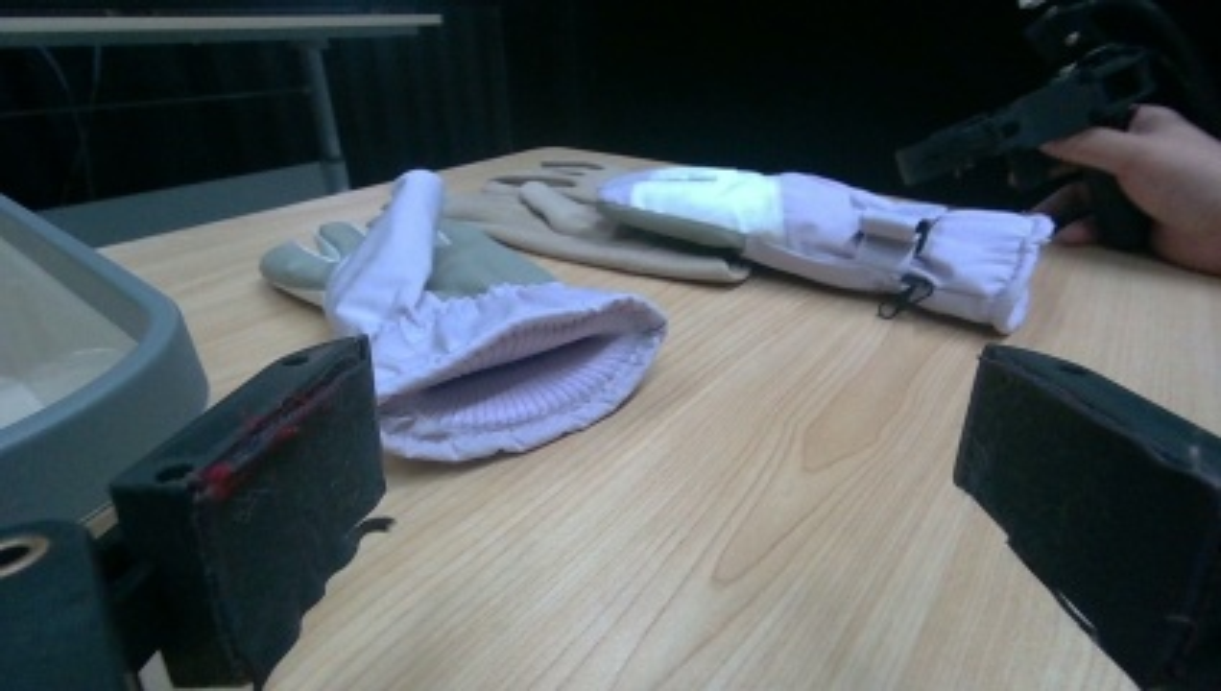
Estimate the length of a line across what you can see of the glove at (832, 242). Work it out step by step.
True size ≈ 22.3 cm
Opposite edges: (599, 201), (1030, 278)
Apparent size = √((1030 − 599)² + (278 − 201)²) = 438 px
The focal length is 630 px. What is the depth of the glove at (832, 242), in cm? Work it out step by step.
Depth = focal length × true size / apparent size = 630 × 22.3 / 438 = 32.1 cm
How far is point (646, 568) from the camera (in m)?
0.170
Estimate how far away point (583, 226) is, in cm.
41.2
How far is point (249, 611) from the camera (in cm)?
6.1
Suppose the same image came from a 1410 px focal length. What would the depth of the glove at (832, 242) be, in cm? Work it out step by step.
Depth = focal length × true size / apparent size = 1410 × 22.3 / 438 = 71.8 cm
